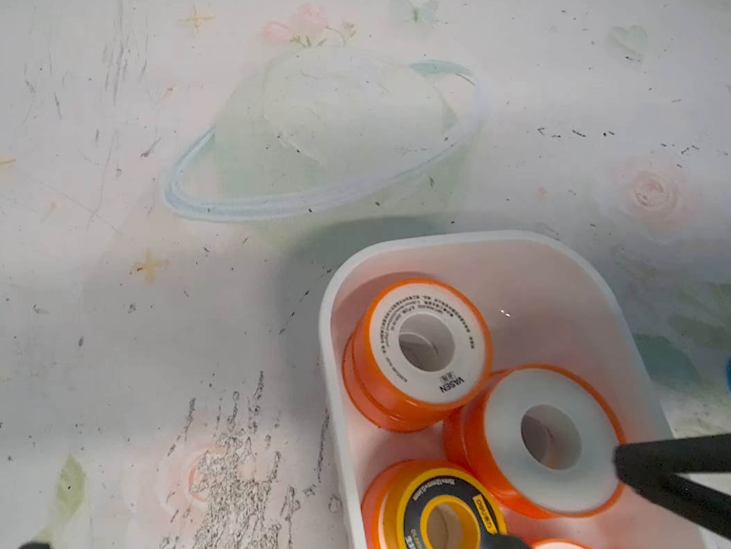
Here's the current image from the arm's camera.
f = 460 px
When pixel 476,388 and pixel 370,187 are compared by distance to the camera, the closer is pixel 476,388.
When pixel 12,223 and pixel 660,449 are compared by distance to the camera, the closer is pixel 660,449.
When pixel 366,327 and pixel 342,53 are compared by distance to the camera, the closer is pixel 366,327.
